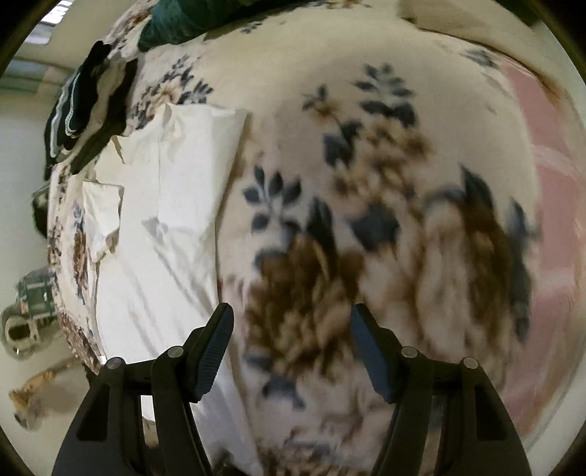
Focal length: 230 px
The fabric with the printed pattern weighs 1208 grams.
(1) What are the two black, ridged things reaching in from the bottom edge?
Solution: They are the fingers of a gripper.
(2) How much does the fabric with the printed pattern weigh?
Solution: It weighs 1208 grams.
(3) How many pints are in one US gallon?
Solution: 8 pints
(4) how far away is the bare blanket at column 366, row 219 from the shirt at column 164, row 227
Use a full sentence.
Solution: The direct distance between the shirt at column 164, row 227 and the bare blanket at column 366, row 219 works out to 242mm.
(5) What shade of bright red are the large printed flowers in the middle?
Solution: They're brown and dark blue, not red.
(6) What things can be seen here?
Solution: Floral fabric, a white garment, folded dark clothes, black gripper fingers
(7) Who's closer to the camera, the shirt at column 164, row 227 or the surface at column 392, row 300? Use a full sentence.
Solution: Between the shirt at column 164, row 227 and the surface at column 392, row 300, the one more in the foreground is the surface at column 392, row 300.
